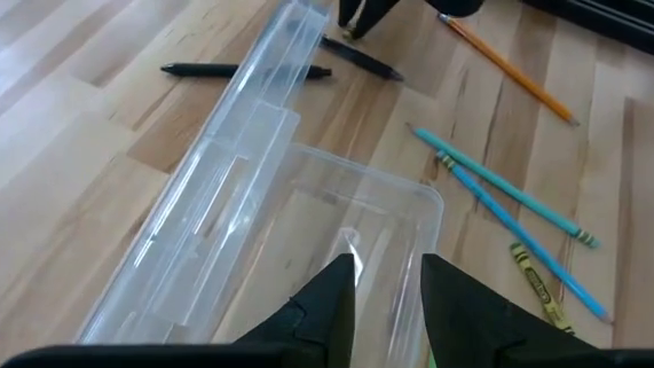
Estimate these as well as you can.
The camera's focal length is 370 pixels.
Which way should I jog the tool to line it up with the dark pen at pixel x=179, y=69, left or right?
left
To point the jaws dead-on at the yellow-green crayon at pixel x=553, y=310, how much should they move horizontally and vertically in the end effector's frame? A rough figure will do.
right: 0.13 m / down: 0.11 m
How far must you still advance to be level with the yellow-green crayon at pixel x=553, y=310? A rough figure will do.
0.13 m
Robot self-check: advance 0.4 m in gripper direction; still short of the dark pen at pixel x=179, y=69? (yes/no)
no
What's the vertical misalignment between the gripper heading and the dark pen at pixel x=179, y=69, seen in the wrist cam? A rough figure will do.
up: 0.06 m
